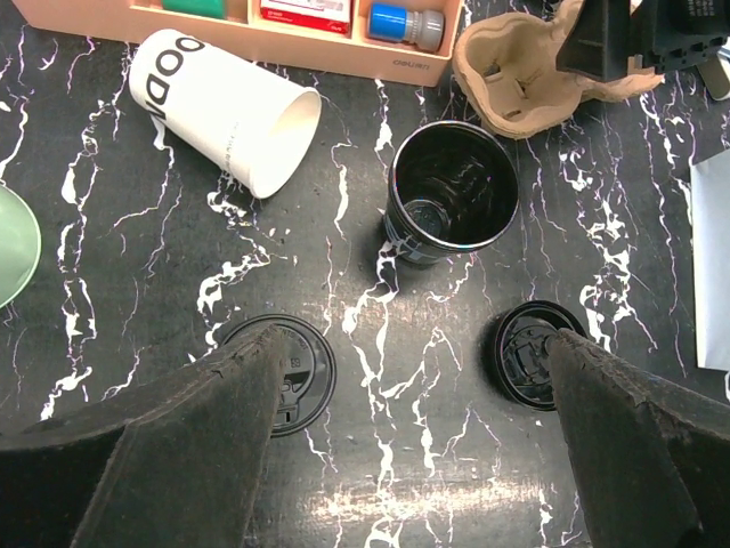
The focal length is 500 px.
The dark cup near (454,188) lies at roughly 387 mm from the camera.
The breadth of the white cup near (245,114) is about 68 mm.
